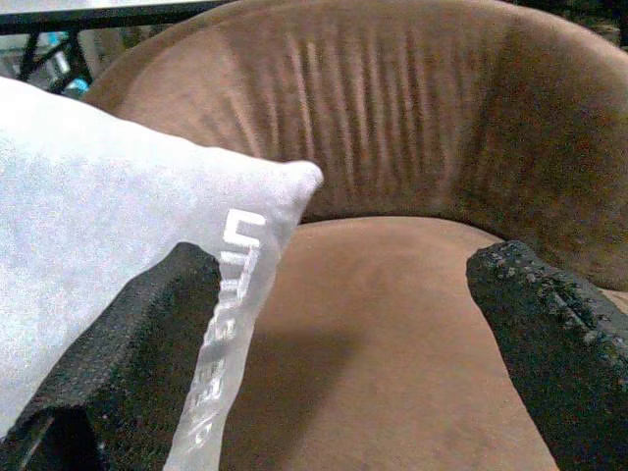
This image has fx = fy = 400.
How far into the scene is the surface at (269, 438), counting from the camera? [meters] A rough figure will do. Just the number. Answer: 0.41
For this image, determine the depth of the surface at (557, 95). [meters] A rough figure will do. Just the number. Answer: 0.57
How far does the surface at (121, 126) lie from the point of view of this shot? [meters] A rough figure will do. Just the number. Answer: 0.20
